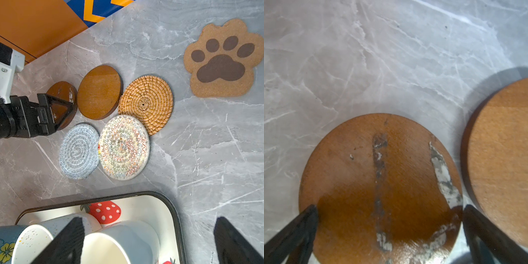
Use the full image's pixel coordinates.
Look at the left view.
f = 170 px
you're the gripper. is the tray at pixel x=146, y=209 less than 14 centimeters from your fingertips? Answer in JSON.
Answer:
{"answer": false}
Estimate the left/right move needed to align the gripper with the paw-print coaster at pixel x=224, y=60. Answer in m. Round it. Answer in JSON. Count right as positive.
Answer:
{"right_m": 0.12}
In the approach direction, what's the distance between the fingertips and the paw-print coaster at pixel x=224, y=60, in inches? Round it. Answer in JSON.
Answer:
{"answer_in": 9}
